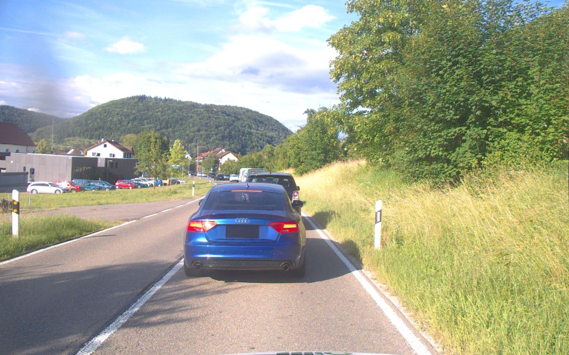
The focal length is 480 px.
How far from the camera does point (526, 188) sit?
1058 centimetres

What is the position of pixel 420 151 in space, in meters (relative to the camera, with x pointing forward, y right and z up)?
(18.64, 5.12, 0.86)

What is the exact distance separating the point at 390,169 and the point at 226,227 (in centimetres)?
2011

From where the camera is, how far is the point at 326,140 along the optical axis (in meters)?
56.8

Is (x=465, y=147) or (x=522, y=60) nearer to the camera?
(x=522, y=60)

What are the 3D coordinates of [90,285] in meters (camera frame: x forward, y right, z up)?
(6.56, -2.72, -1.45)

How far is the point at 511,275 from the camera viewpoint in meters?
6.35

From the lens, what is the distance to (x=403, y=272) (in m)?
7.09

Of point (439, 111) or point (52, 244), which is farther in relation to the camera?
point (439, 111)

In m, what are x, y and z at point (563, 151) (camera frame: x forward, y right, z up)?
(17.76, 10.18, 0.81)

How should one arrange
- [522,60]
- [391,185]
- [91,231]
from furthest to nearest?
1. [391,185]
2. [522,60]
3. [91,231]

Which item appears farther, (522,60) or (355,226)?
(522,60)

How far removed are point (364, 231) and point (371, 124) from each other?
41.6ft

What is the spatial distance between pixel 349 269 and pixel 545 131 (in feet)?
35.8

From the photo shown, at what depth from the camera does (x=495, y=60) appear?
53.7ft

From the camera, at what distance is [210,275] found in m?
7.00

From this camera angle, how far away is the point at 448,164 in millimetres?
17593

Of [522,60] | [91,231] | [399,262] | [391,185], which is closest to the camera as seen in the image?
[399,262]

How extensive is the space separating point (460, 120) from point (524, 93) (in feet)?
11.2

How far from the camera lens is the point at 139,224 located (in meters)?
14.7

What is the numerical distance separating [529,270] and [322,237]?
6.47m

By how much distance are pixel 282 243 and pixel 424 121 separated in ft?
43.3

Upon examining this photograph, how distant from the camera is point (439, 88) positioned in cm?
1708
